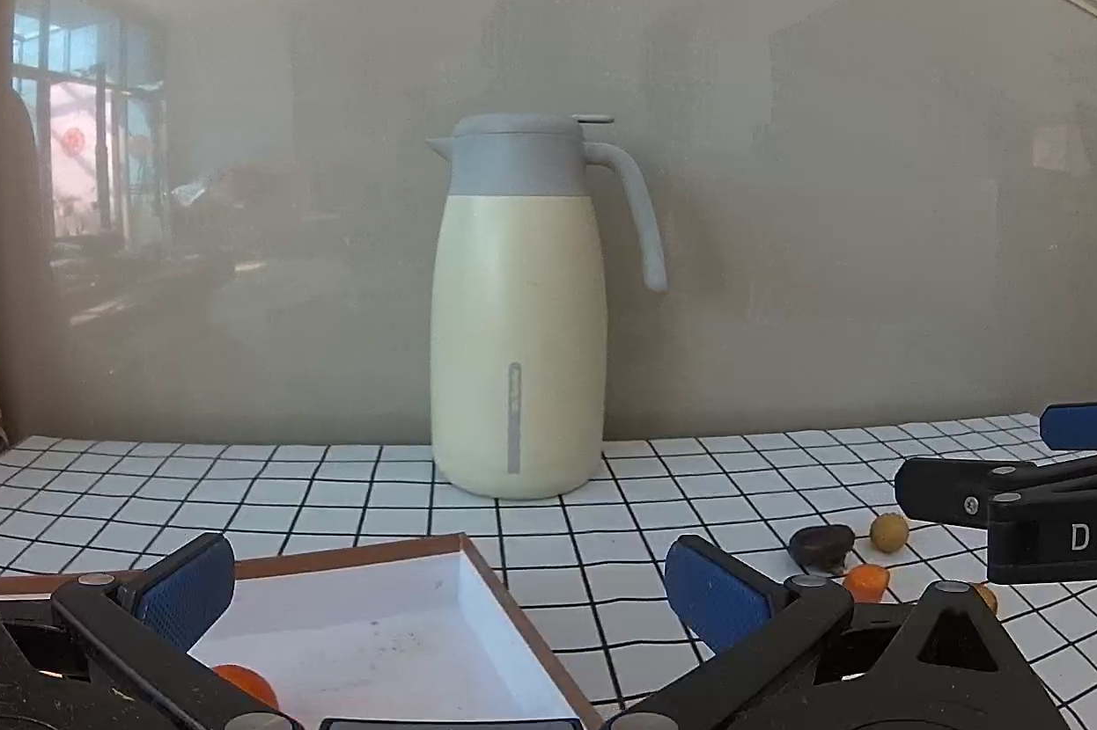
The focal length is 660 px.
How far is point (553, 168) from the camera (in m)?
0.42
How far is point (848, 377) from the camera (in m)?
0.59
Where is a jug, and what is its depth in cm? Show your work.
Location: (519, 272)
Edges: (546, 115), (550, 495)
Size in the image = √((550 − 546)² + (495 − 115)²) = 380 px
Actual size ≈ 26.7 cm
Distance = focal length × actual size / size in the image = 660 × 26.7 / 380 = 46.4 cm
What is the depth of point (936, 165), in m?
0.52
